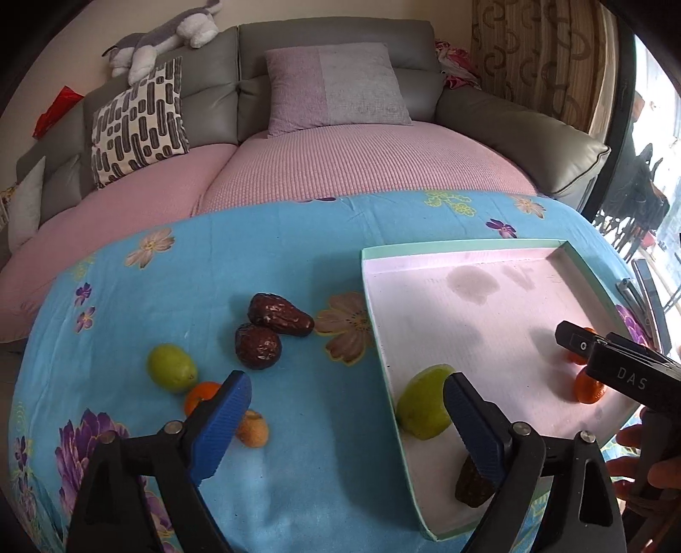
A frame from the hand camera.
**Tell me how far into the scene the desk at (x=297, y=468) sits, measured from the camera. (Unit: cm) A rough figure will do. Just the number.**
14

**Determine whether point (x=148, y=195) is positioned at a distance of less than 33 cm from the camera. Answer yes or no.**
no

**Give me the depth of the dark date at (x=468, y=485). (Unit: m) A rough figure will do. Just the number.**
0.12

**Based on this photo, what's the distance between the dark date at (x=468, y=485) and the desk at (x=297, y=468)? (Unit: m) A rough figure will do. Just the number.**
0.11

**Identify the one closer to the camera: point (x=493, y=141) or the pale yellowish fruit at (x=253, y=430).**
pale yellowish fruit at (x=253, y=430)

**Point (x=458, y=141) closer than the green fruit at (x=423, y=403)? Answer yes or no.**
no

